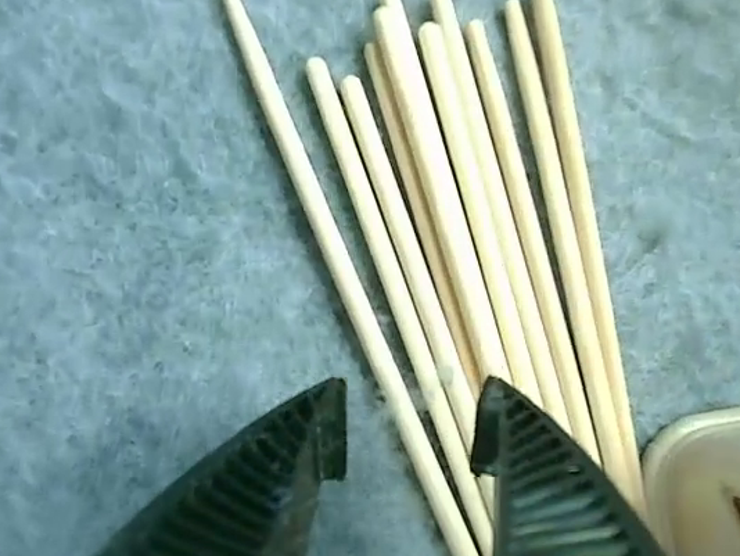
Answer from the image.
quick q: the surface at column 176, row 492 under 20 centimetres from the cam? Yes or no?
=> yes
Measure the straight-line distance from the surface at column 182, row 333 to the surface at column 685, row 394. (Unit: centimeters) Round it. Don't use digits.
=> thirteen centimetres
Could you work out the distance between the surface at column 531, row 92 and the surface at column 81, row 221 in centimeters? Round it. Don't use digits.
=> twelve centimetres
Report the depth value at the surface at column 190, row 373. (Unit: centimeters) Round it. Don't use digits.
=> fifteen centimetres
The surface at column 176, row 492 from the surface at column 190, row 373, distance in centimeters? Round it. Don't use digits.
=> six centimetres
